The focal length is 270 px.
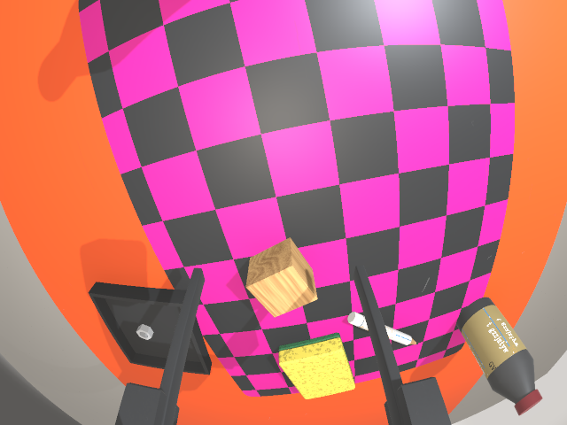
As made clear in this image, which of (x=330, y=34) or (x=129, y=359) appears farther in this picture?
(x=129, y=359)

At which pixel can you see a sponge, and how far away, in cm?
(317, 366), 24.3 cm

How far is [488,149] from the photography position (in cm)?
17.1

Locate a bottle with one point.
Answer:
(500, 353)

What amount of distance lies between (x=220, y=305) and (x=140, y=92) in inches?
7.50

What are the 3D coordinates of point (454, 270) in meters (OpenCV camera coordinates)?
(0.171, 0.058, 0.225)

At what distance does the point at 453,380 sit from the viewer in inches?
13.80

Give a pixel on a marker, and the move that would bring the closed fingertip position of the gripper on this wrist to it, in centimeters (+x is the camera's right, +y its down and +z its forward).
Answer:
(392, 332), offset (11.7, 9.3, 10.2)

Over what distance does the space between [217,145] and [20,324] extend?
288.2cm

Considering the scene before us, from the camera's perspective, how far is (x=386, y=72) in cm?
14.9

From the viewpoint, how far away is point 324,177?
0.181 m

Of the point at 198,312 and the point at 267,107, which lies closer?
the point at 267,107

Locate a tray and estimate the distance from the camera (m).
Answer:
(150, 316), 0.239 m

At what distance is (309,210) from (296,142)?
0.051 m

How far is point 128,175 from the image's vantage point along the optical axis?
0.579ft

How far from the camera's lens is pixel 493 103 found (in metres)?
0.154

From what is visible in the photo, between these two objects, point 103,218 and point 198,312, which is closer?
point 103,218

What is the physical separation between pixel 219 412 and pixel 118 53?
1.642 ft

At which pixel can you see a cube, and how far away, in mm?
(281, 278), 173 mm

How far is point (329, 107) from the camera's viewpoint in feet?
0.526

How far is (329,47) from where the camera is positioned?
14.3 centimetres

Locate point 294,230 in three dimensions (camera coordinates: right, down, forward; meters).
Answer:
(0.008, 0.014, 0.199)
